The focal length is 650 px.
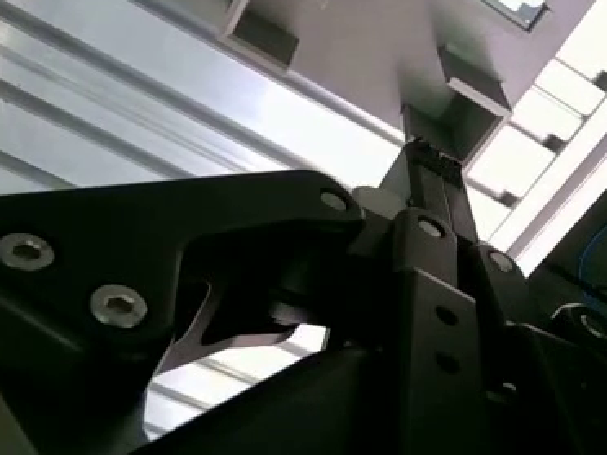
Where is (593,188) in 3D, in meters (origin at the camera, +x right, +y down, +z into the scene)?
(0.158, -0.021, 0.338)

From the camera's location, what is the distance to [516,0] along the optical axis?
0.27 m

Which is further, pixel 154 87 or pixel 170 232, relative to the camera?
pixel 154 87

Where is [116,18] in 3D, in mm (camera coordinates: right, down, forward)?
(-87, -98, 313)

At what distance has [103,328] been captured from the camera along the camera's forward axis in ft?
0.25

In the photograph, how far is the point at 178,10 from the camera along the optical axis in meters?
0.31

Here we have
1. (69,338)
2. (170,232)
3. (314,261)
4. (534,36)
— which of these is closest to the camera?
(69,338)

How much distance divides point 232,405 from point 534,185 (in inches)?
11.85

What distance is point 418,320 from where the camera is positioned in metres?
0.09

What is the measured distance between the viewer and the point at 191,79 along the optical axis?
0.33 m

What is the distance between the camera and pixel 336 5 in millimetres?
296

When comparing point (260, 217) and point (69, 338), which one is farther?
point (260, 217)

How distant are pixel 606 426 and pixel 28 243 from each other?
7.9cm

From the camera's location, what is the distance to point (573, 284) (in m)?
1.39

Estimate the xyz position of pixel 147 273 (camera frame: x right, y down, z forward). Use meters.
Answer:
(-0.020, 0.006, 0.086)

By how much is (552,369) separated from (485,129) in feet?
0.69

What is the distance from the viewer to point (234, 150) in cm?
34.7

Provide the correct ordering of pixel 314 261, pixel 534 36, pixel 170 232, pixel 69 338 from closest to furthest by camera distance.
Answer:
pixel 69 338
pixel 170 232
pixel 314 261
pixel 534 36

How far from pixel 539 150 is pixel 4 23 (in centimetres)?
27.2

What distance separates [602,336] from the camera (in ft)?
0.38

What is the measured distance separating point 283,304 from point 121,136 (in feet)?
0.83

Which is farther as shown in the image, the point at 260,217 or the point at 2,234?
the point at 260,217

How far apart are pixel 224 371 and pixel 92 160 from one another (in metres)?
0.17
